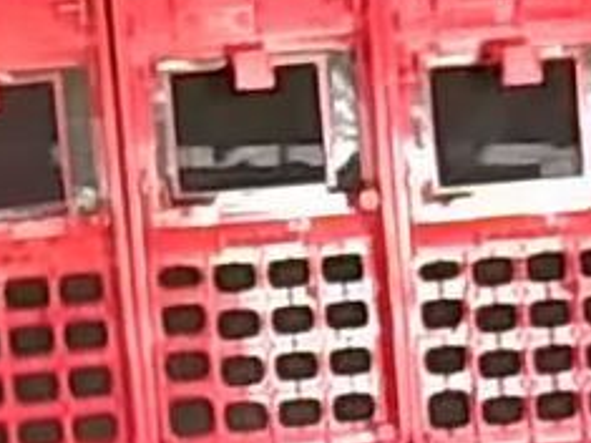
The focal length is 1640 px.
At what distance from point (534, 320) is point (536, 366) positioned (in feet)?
0.035

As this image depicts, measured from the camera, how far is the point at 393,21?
0.388 meters

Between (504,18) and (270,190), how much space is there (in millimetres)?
68

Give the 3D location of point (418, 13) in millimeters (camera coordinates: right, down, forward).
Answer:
(28, -48, 391)

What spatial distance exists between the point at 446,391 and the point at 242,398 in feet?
0.162

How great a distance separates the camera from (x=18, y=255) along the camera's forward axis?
1.248ft

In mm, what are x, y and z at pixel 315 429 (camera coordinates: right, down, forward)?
(5, 49, 387)

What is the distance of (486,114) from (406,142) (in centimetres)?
2.3

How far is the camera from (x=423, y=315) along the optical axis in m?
0.395

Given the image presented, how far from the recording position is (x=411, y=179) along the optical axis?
0.392m

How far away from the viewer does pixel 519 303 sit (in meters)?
0.398

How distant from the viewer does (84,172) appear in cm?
38.3

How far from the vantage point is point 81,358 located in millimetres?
381

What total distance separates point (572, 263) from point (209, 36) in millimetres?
102

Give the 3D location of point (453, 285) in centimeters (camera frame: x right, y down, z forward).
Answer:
(3.7, 1.5, 39.6)

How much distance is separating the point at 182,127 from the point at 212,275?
0.036 m

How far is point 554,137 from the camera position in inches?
15.93

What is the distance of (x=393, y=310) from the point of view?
39.2 centimetres
